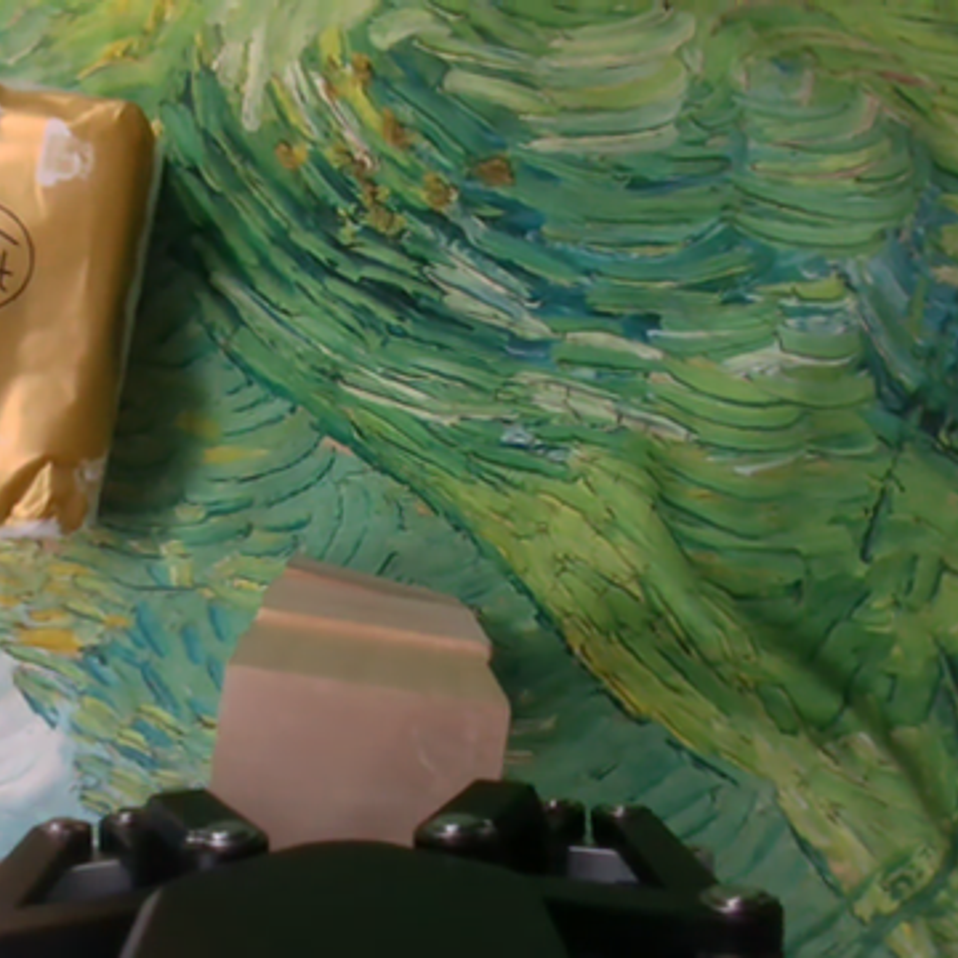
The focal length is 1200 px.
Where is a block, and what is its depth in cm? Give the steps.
Location: (363, 709)
Endpoints: (222, 695), (504, 735)
Size in pixels = √((504 - 222)² + (735 - 695)²) = 285 px
Real size ≈ 5.6 cm
Depth = focal length · real size / size in pixels = 1200 · 5.6 / 285 = 23.6 cm
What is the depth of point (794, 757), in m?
0.416
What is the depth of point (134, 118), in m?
0.365
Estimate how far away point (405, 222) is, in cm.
41.6
